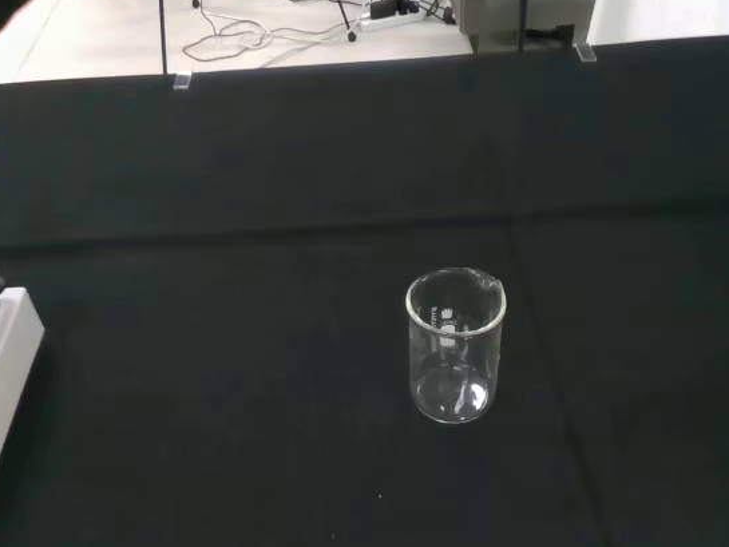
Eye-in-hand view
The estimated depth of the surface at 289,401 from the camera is 61 cm.
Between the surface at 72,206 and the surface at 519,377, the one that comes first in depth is the surface at 519,377.
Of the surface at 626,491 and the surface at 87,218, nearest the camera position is the surface at 626,491.
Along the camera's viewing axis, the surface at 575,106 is 92 cm out.
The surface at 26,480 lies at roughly 57 cm from the camera.
